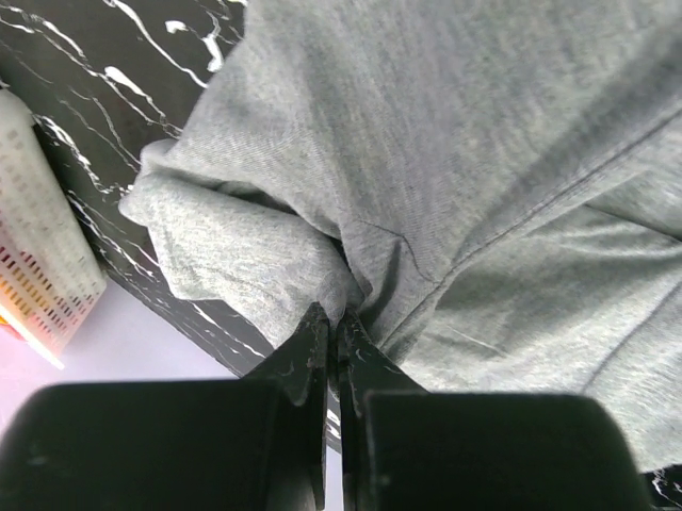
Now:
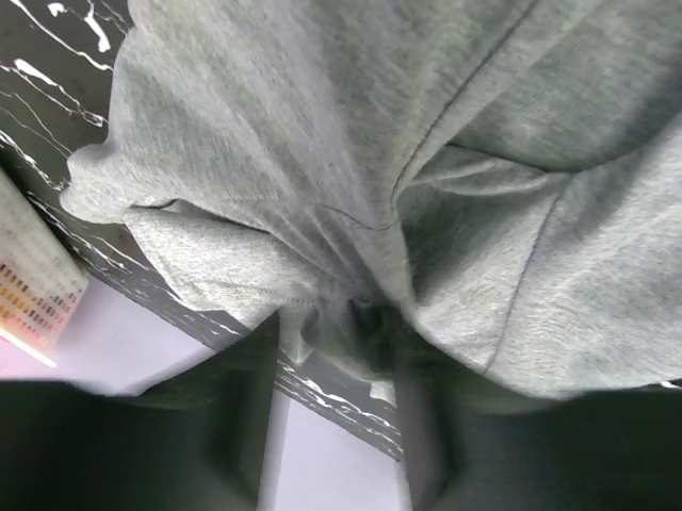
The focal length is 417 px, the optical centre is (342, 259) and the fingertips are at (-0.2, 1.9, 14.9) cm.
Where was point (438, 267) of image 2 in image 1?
[537, 320]
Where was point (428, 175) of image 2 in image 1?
[557, 230]
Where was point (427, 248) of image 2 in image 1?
[522, 299]
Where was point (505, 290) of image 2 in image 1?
[599, 350]
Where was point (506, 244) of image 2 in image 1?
[625, 306]
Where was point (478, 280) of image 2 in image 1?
[574, 337]
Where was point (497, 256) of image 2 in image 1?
[611, 317]
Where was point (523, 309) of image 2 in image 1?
[617, 370]
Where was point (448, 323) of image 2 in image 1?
[521, 374]
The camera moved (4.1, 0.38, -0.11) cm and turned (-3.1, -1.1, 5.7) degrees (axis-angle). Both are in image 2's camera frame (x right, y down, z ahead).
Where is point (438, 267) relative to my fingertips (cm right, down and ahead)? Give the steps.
Same point in image 1: (537, 320)
Lens distortion: small
Without the rotation = (537, 320) rotated by (3.1, 1.1, -5.7) degrees = (550, 278)
Parallax in x = 550 - 438 = 112 px
Pixels from centre = 550 - 342 = 208 px
Depth = (focal length * move right - pixels from centre * move ahead) / parallax = (417 * 4.1 - 208 * (-0.11)) / 112 = (1709.7 - (-22.88)) / 112 = 1732.58 / 112 = 15.5 cm
Right of the camera = (x - centre x) * depth / focal length = (438 - 342) * 15.5 / 417 = 3.6 cm
Down from the camera = (y - centre y) * depth / focal length = (267 - 259) * 15.5 / 417 = 0.3 cm
From the fingertips = (right, down, depth) - fingertips = (3.6, 0.3, 15.5) - (-0.2, 1.9, 14.9) = (3.8, -1.6, 0.6) cm
Between the fingers? no
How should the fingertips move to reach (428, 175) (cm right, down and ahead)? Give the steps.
Same point in image 1: (557, 230)
Lens distortion: small
Without the rotation = (557, 230) rotated by (3.1, 1.1, -5.7) degrees = (564, 185)
Parallax in x = 564 - 428 = 136 px
Pixels from centre = 564 - 342 = 222 px
Depth = (focal length * move right - pixels from centre * move ahead) / parallax = (417 * 4.1 - 222 * (-0.11)) / 136 = (1709.7 - (-24.42)) / 136 = 1734.12 / 136 = 12.8 cm
Right of the camera = (x - centre x) * depth / focal length = (428 - 342) * 12.8 / 417 = 2.6 cm
Down from the camera = (y - centre y) * depth / focal length = (175 - 259) * 12.8 / 417 = -2.6 cm
From the fingertips = (right, down, depth) - fingertips = (2.6, -2.6, 12.8) - (-0.2, 1.9, 14.9) = (2.8, -4.5, -2.1) cm
Between the fingers? no
